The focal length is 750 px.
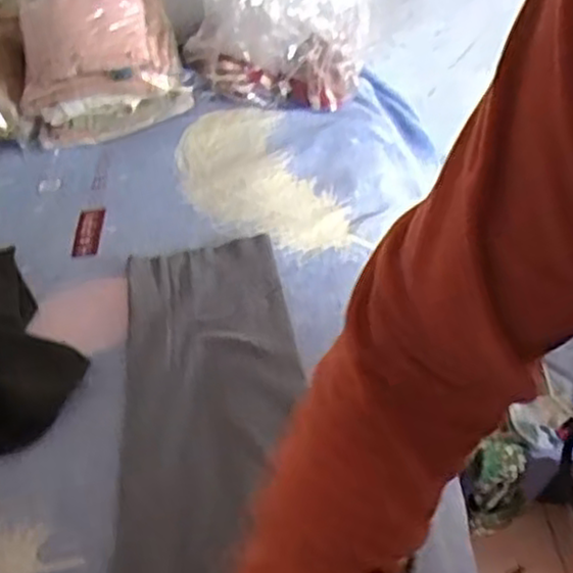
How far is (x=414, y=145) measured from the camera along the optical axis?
39.29 inches

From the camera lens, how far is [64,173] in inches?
33.58

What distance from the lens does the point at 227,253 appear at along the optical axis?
754 mm

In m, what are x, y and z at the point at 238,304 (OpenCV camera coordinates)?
(-0.047, 0.016, 0.707)

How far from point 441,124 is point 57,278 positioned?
25.48 inches

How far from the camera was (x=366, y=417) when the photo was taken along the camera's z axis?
0.380 meters

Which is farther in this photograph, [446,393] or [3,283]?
[3,283]

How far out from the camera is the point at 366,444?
38.6 centimetres

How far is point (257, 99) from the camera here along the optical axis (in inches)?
35.58

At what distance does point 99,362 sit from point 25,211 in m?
0.240

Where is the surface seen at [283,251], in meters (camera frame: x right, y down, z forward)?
(-0.006, -0.036, 0.767)

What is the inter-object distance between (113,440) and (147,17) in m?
0.509

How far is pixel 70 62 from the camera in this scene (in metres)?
0.812

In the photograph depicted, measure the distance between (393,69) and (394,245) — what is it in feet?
2.487

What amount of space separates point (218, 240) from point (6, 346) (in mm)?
236

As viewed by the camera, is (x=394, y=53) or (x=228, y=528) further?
(x=394, y=53)

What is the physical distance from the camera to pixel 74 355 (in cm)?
67.2

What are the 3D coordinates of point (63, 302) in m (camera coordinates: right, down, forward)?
(-0.216, 0.016, 0.708)

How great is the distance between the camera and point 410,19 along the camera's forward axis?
1.022 meters

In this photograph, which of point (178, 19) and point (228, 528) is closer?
point (228, 528)

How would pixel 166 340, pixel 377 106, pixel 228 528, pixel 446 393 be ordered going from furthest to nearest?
pixel 377 106, pixel 166 340, pixel 228 528, pixel 446 393

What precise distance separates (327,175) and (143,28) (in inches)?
10.67

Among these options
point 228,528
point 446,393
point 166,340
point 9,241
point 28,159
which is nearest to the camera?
point 446,393
